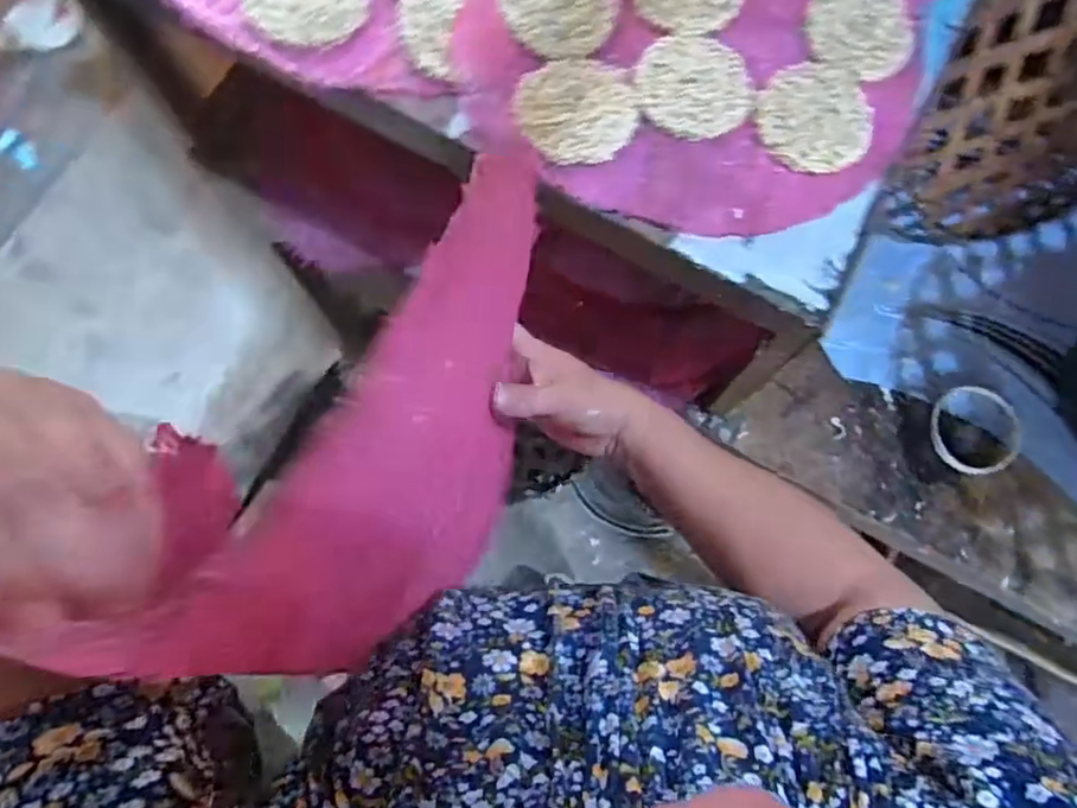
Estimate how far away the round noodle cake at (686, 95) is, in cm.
48.9
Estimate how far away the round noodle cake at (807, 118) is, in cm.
49.0
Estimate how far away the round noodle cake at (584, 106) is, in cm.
47.5
